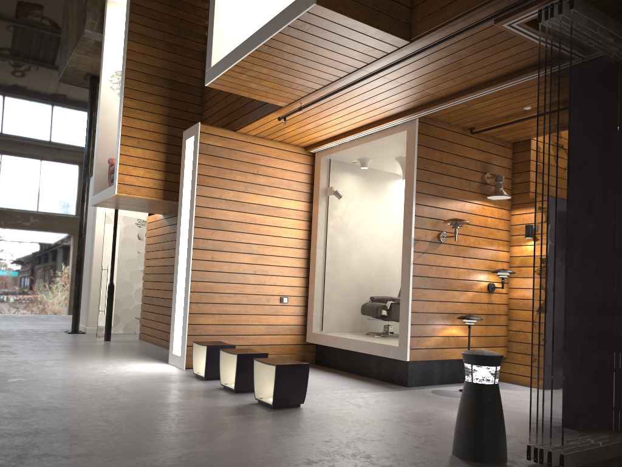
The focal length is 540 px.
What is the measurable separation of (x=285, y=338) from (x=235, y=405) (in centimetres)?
272

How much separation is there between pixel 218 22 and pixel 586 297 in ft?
13.9

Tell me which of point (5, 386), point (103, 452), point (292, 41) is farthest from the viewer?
point (5, 386)

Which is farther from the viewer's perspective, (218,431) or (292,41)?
(292,41)

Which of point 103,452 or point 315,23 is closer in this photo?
point 103,452

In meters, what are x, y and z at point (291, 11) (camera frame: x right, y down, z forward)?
(-0.15, -1.89, 4.08)

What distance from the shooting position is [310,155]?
25.2 feet

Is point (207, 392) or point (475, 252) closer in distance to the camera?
point (207, 392)

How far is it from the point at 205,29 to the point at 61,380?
546 cm

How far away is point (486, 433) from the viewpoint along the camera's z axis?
11.2 ft

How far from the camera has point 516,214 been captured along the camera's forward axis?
687 centimetres

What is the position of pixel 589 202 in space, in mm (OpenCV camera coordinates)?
(1800, -372, 3478)

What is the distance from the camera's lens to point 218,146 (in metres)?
6.93

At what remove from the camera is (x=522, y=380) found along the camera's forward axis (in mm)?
6615

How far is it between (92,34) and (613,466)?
30.7 ft

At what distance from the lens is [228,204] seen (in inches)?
274

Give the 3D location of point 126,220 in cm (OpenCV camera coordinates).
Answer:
(-359, -78, 1047)

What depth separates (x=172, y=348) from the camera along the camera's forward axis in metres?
6.98

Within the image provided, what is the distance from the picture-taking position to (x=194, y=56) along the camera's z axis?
799 centimetres

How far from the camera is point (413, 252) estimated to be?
5952mm

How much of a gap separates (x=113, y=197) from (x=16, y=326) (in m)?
5.52

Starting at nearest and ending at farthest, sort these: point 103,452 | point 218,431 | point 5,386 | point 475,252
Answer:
point 103,452 < point 218,431 < point 5,386 < point 475,252

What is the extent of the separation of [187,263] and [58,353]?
2.45 m
